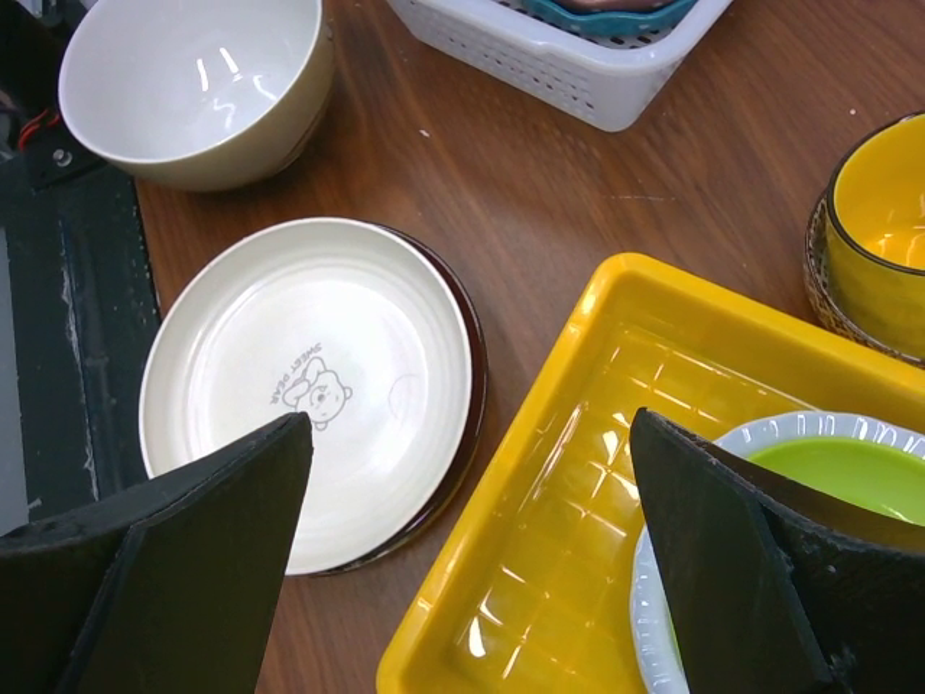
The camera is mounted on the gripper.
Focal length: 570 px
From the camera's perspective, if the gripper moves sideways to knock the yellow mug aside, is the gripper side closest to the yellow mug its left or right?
right
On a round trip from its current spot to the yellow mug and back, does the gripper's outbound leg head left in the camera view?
no
